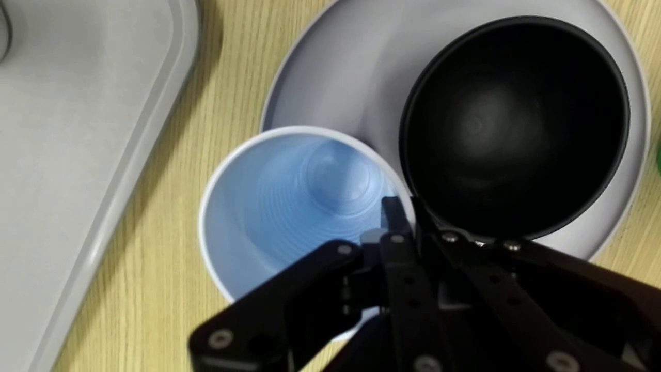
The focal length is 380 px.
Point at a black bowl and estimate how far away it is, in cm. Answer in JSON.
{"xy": [516, 128], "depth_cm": 25.1}
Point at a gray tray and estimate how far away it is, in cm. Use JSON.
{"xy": [77, 180], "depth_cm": 26.7}
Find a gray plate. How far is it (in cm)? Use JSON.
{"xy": [330, 77], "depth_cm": 24.9}
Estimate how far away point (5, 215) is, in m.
0.273
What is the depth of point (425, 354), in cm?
7.1
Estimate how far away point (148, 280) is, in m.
0.295
